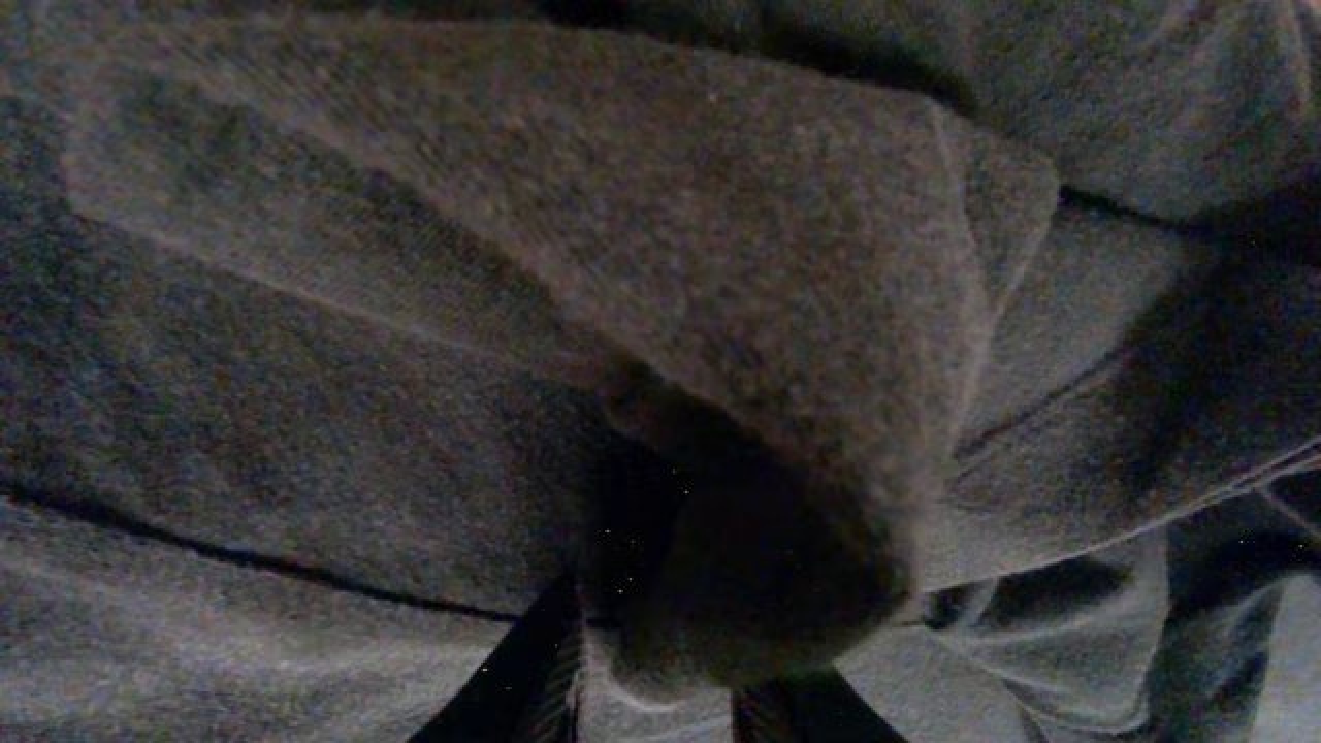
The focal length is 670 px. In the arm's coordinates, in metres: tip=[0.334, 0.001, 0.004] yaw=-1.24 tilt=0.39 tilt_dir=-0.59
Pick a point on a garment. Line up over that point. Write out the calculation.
Garment: pixel (923, 223)
Spot straight below the gripper: (655, 609)
Offset right in the picture ≈ 0.019 m
Offset up in the picture ≈ 0.054 m
Picture right, in the arm's axes = (cos(yaw), sin(yaw)) = (cos(-1.24), sin(-1.24)) = (0.325, -0.946)
Picture up, in the arm's axes = (-sin(yaw), cos(yaw)) = (0.946, 0.325)
Move = offset right × picture right + offset up × picture up = 0.019 × (0.325, -0.946) + 0.054 × (0.946, 0.325) = (0.057, 0.000) m
Goal = tip + move = (0.334, 0.001) + (0.057, 0.000) = (0.391, 0.001) m
Distance to move = √(0.057² + 0.000²) = 0.057 m
Lined up already (within 0.02 m)? 0.057 ≥ 0.02, so no
